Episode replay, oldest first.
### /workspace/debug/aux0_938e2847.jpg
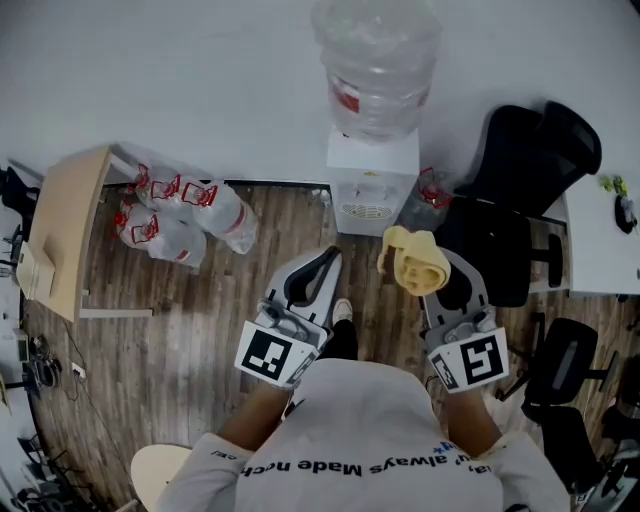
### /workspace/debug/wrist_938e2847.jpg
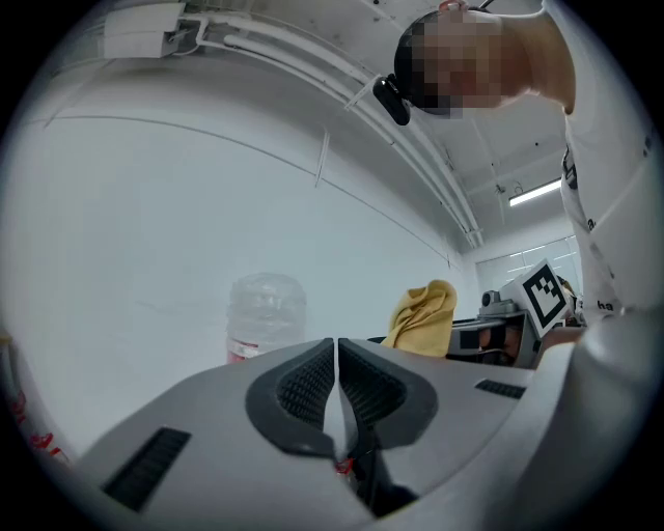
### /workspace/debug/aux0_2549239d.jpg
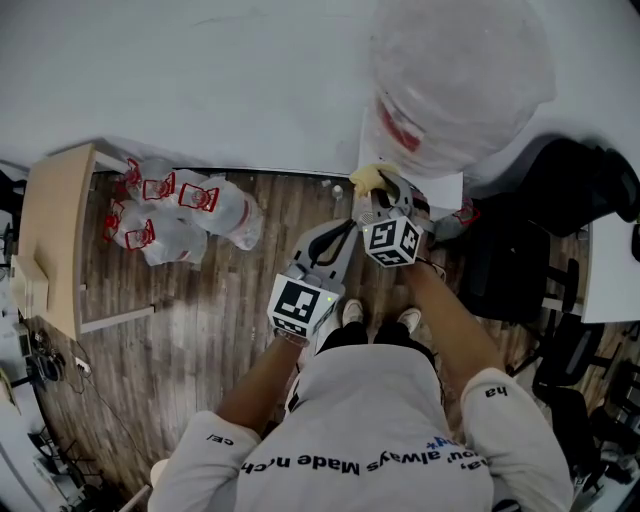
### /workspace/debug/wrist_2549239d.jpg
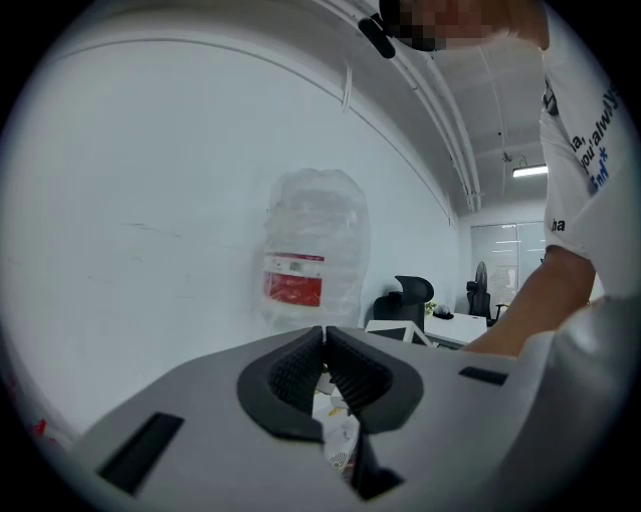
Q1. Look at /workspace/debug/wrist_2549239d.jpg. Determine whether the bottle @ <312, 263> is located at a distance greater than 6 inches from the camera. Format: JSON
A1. {"result": true}

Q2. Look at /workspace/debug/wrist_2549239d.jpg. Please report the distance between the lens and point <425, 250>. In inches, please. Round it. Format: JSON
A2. {"result_in": 47}

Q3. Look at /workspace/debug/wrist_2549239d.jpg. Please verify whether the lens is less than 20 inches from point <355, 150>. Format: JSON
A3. {"result": false}

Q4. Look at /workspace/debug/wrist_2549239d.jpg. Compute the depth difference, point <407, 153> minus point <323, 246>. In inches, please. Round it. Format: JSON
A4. {"result_in": 33}

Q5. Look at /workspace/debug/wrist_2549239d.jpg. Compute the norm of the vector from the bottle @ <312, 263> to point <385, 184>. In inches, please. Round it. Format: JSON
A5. {"result_in": 33}

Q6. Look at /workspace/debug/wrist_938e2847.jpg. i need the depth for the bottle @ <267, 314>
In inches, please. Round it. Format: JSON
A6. {"result_in": 15}

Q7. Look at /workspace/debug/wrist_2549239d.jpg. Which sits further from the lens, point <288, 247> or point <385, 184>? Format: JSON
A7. {"result": "point <385, 184>"}

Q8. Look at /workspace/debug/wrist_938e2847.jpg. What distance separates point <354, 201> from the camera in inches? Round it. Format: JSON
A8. {"result_in": 44}

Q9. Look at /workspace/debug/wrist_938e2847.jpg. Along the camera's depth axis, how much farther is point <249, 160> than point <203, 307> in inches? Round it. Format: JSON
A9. {"result_in": 9}

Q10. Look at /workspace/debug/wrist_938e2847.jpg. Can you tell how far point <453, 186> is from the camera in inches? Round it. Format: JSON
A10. {"result_in": 57}

